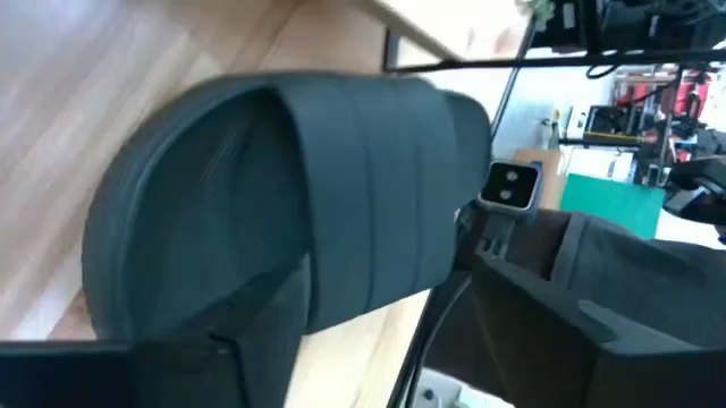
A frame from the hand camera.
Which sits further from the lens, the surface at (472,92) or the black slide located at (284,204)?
The surface at (472,92), I'd say.

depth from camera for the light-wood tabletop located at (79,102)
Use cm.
10.4 cm.

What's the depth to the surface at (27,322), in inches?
It's 4.1 in away.

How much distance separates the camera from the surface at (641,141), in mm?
About 3310 mm from the camera.

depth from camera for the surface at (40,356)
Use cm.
Its depth is about 3.3 cm.

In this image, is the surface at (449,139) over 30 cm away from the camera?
no

